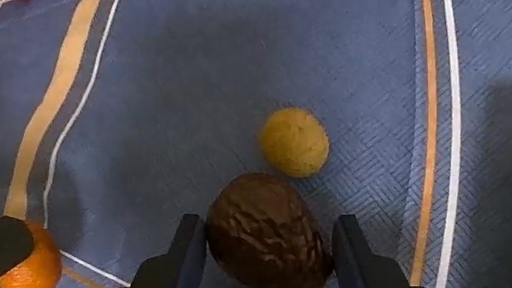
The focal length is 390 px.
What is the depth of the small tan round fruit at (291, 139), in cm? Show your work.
Real size ≈ 2.7 cm
Edges: (268, 116), (320, 168)
Size in pixels = √((320 − 268)² + (168 − 116)²) = 74 px
Distance from the camera = focal length × real size / size in pixels = 390 × 2.7 / 74 = 14.2 cm
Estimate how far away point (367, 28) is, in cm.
16.4
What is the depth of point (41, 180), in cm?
20.2
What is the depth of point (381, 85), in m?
0.151
